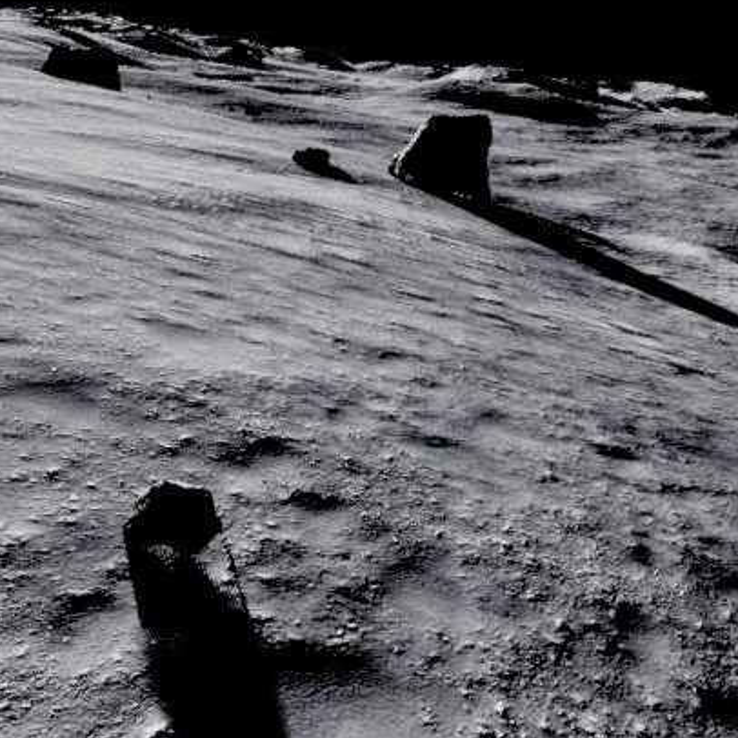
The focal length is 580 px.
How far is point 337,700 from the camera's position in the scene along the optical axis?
150 inches

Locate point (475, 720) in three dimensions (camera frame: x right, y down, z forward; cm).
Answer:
(77, 254, 400)

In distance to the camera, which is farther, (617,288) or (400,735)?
(617,288)

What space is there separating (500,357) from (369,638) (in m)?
8.46

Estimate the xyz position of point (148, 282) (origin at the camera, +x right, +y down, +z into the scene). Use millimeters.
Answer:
(-3735, -1434, 10175)

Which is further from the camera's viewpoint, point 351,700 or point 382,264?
point 382,264

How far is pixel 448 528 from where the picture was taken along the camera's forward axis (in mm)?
6044

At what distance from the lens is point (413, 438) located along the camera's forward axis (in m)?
7.63

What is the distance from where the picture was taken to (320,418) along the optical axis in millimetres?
7387

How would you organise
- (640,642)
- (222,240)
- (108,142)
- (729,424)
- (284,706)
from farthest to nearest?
(108,142)
(222,240)
(729,424)
(640,642)
(284,706)

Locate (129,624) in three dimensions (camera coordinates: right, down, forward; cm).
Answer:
(-162, 174, 390)

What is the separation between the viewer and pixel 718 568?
271 inches

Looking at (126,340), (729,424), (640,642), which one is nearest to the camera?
(640,642)

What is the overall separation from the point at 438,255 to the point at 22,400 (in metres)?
17.2

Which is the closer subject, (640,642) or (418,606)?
(418,606)

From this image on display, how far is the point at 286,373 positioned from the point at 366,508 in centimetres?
291

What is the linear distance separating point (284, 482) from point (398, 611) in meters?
1.84

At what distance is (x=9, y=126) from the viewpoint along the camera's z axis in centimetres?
3121

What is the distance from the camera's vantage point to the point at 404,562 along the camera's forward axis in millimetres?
5366

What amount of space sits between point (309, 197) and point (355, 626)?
25051 millimetres

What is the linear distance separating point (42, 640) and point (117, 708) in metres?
0.68

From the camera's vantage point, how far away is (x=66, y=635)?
3691 mm

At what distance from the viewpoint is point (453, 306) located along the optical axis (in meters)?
14.9
